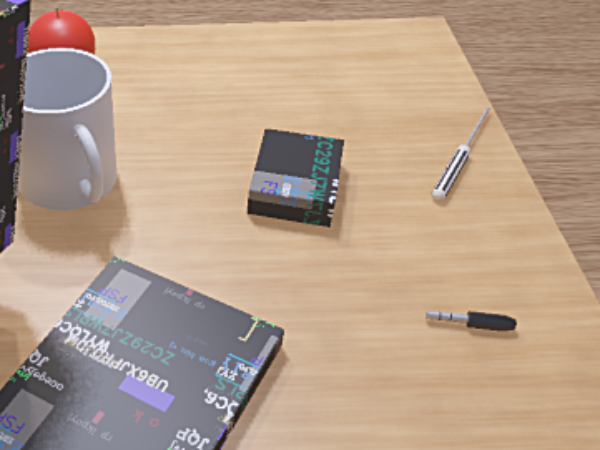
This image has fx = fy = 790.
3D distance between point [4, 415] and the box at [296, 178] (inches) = 12.2
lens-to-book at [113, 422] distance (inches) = 19.4
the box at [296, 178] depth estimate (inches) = 26.4
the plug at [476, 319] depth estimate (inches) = 23.9
